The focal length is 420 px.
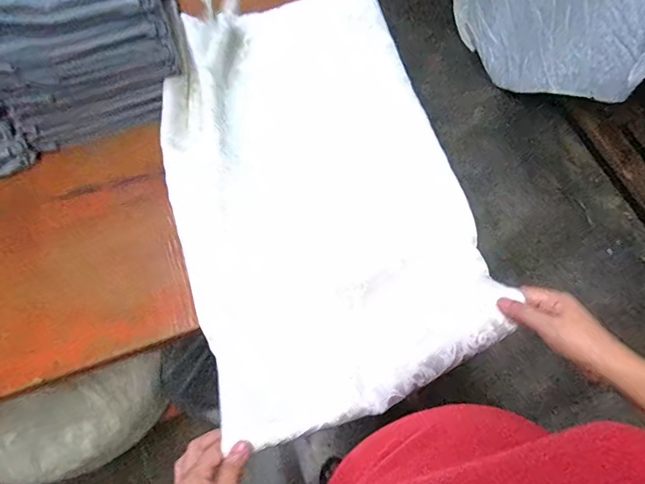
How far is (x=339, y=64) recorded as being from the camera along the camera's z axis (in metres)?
0.736

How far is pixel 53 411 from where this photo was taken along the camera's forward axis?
85.2 centimetres

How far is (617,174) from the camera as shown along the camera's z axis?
5.073 feet

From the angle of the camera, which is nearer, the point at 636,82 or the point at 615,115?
the point at 636,82

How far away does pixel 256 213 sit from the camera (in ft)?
1.968

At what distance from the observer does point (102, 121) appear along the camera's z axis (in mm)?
674

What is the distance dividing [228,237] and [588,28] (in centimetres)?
150.9

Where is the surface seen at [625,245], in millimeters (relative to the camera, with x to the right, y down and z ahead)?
(1132, 13, 1521)

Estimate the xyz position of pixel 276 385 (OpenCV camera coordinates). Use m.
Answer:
(-0.055, 0.173, 0.503)

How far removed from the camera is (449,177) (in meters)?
0.609

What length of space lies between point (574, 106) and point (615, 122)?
17.1cm

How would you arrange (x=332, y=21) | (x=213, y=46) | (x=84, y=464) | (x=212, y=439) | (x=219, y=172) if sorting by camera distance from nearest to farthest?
(x=212, y=439) → (x=219, y=172) → (x=213, y=46) → (x=332, y=21) → (x=84, y=464)

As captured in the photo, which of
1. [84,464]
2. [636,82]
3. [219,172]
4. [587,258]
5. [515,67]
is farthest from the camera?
[515,67]

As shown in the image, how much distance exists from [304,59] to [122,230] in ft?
1.411

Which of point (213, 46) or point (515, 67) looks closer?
point (213, 46)

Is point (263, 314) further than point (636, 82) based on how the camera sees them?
No

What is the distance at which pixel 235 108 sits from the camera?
27.19 inches

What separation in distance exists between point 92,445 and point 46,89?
71.3 centimetres

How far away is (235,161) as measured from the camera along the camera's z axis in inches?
24.92

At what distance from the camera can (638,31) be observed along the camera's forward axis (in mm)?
1208

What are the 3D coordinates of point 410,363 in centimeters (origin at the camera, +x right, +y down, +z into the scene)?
(10.7, 14.9, 50.7)

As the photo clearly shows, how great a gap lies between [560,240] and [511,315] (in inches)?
51.90

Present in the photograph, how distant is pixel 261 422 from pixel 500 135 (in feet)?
5.524
